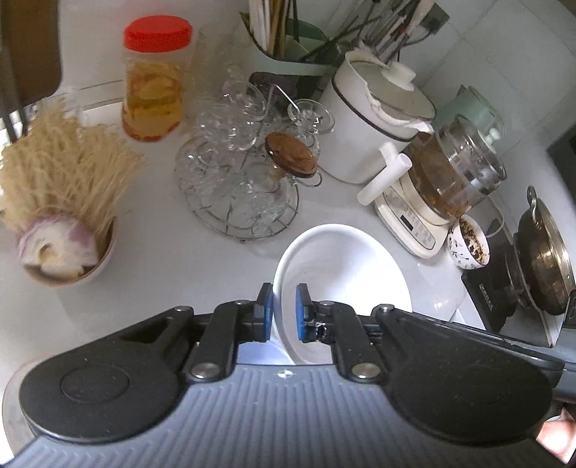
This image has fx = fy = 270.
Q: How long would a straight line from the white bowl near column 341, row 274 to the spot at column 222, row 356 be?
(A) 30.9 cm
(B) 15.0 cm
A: B
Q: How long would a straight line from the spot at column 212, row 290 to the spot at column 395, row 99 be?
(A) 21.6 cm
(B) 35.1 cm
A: B
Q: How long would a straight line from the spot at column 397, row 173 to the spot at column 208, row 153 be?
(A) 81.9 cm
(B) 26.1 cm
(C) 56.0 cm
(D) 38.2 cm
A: B
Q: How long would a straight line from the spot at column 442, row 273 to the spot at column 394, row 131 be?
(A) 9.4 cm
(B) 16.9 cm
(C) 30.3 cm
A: C
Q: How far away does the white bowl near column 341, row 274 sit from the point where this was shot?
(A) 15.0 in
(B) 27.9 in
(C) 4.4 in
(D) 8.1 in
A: D
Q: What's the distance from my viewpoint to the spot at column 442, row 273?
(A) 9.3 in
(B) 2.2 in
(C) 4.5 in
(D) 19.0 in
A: D
